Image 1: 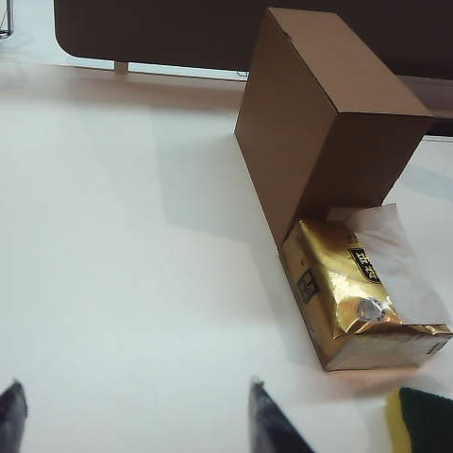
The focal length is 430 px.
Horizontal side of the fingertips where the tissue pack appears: right
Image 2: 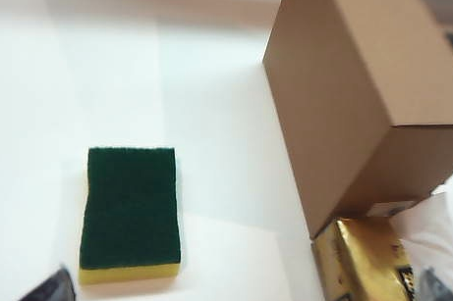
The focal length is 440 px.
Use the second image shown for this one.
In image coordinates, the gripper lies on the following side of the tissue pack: left.
